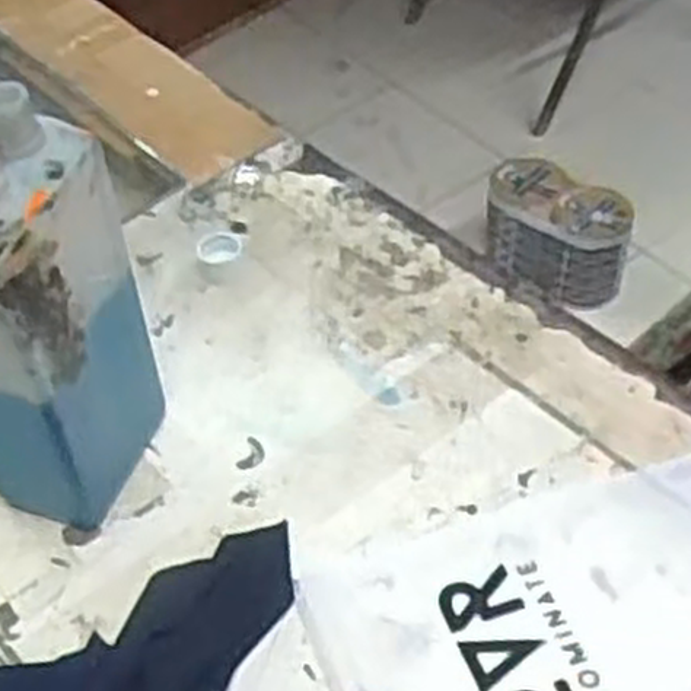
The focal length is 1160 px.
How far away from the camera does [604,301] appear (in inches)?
70.69

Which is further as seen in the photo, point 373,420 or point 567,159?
point 567,159

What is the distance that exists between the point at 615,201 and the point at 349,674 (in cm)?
124.7

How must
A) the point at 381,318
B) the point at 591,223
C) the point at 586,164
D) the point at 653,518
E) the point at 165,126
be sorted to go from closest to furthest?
1. the point at 653,518
2. the point at 381,318
3. the point at 165,126
4. the point at 591,223
5. the point at 586,164

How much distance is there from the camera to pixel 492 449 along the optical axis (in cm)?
62.7

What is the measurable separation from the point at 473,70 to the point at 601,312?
0.529m

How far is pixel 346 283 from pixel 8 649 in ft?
0.971

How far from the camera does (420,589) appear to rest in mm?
572

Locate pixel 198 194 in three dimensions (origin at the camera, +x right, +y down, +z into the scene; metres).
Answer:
(-0.097, -0.098, 0.772)

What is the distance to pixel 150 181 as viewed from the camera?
80.3 centimetres

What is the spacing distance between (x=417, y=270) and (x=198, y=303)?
0.133 m

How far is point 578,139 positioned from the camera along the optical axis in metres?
1.933

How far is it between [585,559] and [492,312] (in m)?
0.171

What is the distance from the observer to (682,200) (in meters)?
1.860

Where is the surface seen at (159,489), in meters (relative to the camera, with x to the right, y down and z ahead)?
(-0.100, 0.077, 0.618)

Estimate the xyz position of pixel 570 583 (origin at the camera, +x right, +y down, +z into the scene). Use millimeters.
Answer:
(108, 115, 567)

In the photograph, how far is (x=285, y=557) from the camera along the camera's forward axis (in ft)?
1.911

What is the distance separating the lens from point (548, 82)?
6.800 feet

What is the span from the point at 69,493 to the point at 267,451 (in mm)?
113

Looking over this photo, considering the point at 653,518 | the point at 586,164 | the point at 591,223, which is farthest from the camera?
the point at 586,164

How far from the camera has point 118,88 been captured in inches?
33.72

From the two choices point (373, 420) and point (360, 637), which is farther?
point (373, 420)

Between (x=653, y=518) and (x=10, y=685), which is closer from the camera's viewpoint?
(x=10, y=685)
